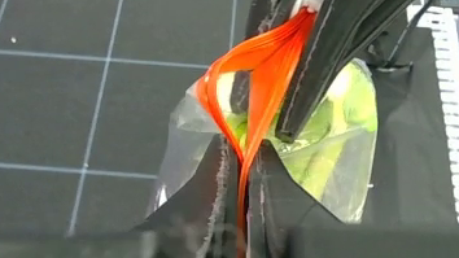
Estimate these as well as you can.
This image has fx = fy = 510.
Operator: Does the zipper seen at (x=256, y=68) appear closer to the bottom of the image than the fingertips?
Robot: no
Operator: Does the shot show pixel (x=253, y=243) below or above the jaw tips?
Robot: below
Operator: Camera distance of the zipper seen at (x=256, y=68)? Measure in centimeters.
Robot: 13.6cm
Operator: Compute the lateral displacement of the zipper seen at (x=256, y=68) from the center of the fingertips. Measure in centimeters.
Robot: 0.4cm to the right
